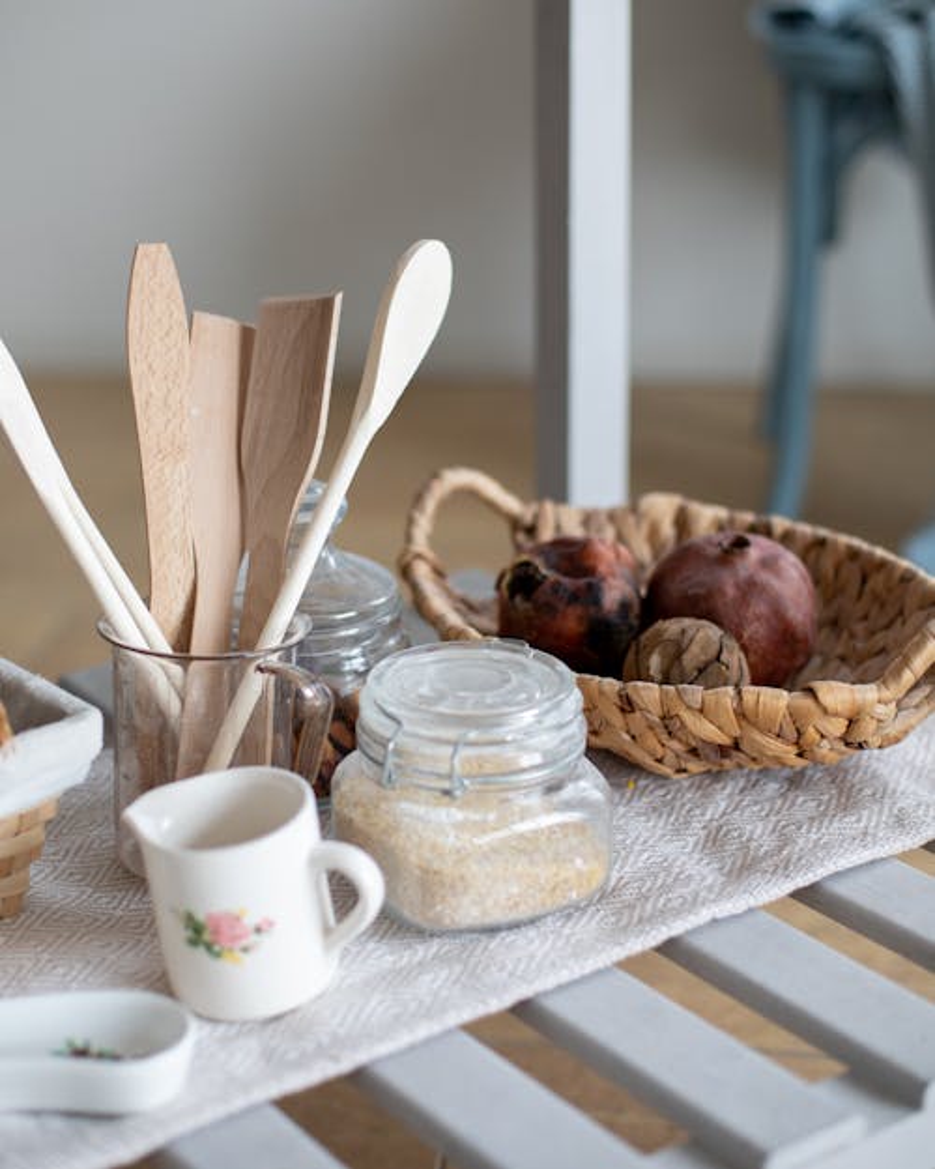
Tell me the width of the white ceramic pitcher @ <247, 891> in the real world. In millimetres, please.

95 mm

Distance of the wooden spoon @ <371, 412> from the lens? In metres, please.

1.112 m

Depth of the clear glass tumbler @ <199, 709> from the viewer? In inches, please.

43.1 in

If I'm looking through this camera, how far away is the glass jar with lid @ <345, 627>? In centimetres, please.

119.5 cm

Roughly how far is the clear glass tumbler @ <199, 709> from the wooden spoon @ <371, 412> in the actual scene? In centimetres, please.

14.4 cm

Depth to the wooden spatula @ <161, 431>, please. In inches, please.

43.8 in

